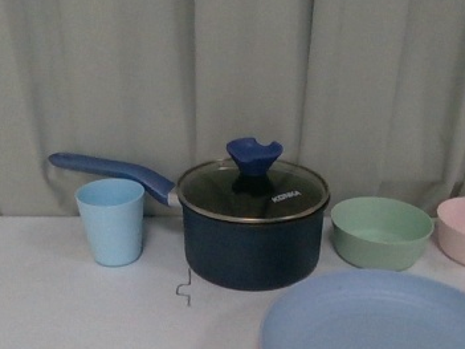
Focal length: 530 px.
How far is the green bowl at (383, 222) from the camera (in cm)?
61.5
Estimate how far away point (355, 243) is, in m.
0.599
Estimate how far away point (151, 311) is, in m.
0.544
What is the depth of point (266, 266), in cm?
55.6
